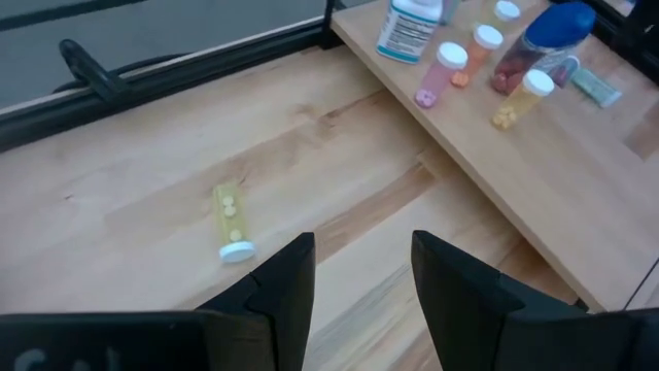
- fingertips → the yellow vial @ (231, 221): 20.3 centimetres
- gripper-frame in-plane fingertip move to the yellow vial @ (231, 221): left: 9.8 centimetres / down: 6.9 centimetres
